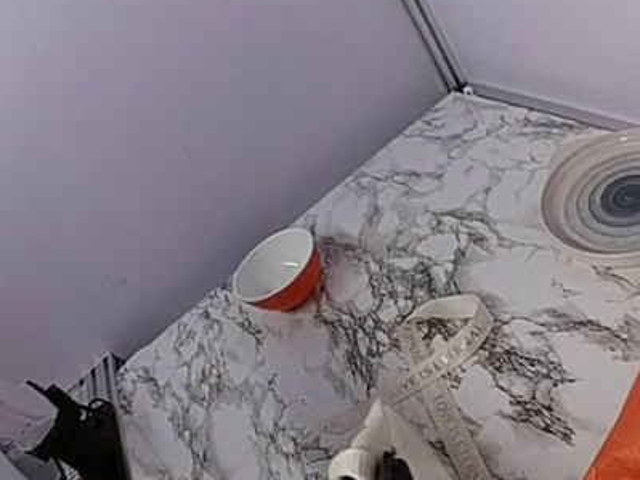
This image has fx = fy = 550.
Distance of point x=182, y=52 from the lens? Roughly 738 millimeters
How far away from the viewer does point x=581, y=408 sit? Roughly 383 millimeters
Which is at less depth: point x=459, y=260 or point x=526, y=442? Point x=526, y=442
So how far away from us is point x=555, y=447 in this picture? Roughly 374 millimeters
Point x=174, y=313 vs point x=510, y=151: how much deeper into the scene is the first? Roughly 209 millimeters
